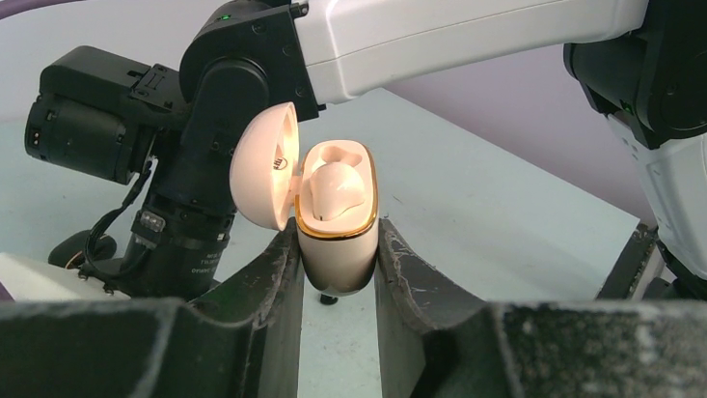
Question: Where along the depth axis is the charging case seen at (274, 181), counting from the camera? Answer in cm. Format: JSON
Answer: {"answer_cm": 10.1}

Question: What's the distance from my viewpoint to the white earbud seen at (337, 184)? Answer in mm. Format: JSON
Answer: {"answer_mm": 107}

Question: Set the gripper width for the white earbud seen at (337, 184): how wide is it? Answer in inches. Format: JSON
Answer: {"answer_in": 0.5}

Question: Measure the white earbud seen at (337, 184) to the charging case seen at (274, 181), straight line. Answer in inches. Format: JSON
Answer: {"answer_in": 0.6}

